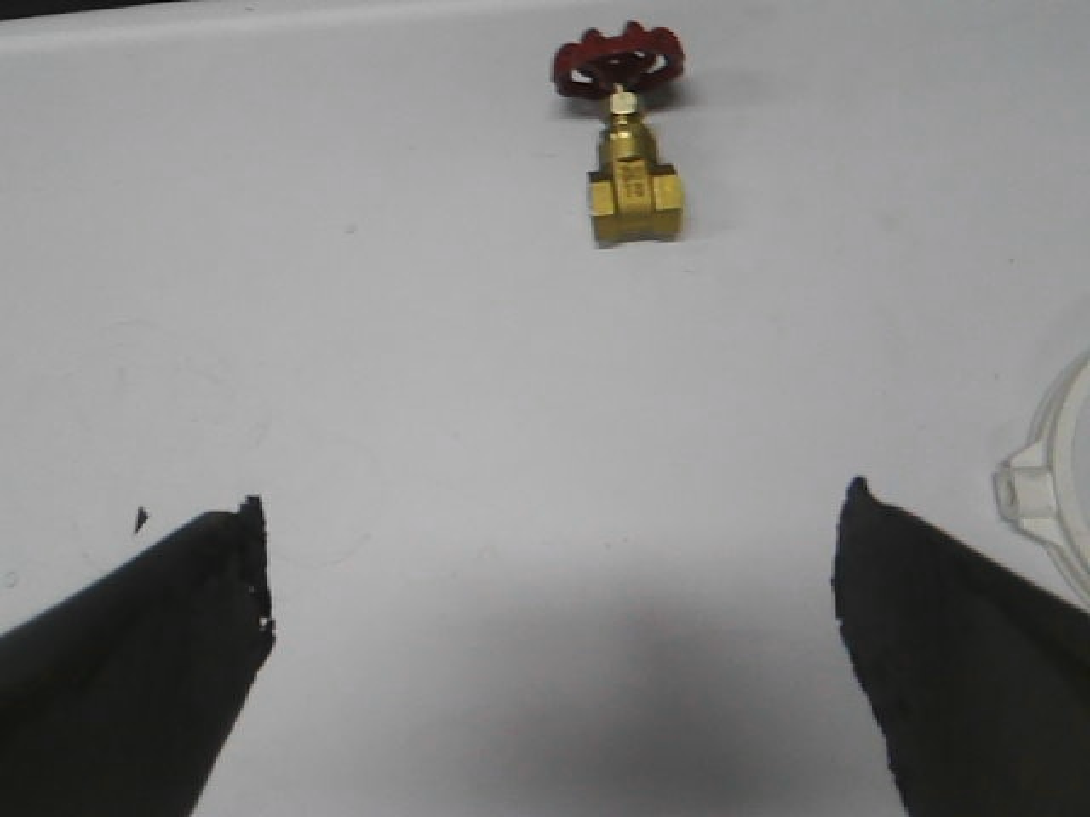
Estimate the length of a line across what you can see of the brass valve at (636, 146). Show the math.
Physical size ≈ 5.4 cm
Edges: (636, 96), (636, 237)
Size in the image = 237 − 96 = 141 px
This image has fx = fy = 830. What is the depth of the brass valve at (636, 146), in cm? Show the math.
Depth = focal length × physical size ÷ size in the image = 830 × 5.4 ÷ 141 = 31.8 cm
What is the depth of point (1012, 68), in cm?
34.6
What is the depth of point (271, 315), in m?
0.335
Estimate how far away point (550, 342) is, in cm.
32.6
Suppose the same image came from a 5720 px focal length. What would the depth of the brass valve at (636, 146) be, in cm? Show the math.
Depth = focal length × physical size ÷ size in the image = 5720 × 5.4 ÷ 141 = 219.1 cm
